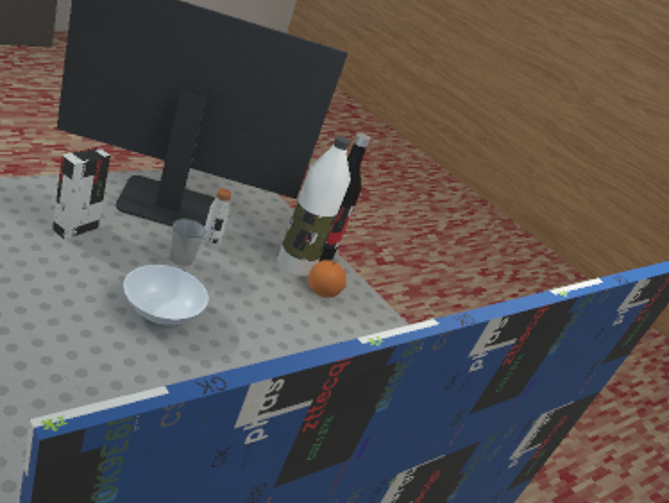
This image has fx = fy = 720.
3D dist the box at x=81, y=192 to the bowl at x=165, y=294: 0.26 m
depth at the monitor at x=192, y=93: 1.48 m
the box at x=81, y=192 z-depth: 1.36 m
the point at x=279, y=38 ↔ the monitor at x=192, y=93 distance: 0.21 m
